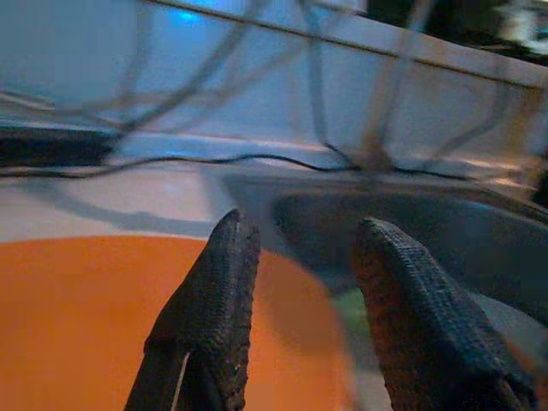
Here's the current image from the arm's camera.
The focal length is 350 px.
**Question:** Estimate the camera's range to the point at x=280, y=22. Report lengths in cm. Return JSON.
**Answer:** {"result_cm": 46.1}

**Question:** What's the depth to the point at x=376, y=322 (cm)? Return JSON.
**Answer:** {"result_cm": 7.8}

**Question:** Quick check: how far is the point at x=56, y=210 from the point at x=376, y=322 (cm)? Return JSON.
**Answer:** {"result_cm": 34.5}

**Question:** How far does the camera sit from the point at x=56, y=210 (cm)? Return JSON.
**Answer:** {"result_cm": 33.0}

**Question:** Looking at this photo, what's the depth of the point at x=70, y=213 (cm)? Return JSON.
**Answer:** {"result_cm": 32.9}

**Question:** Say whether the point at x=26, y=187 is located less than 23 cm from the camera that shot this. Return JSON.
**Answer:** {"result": false}

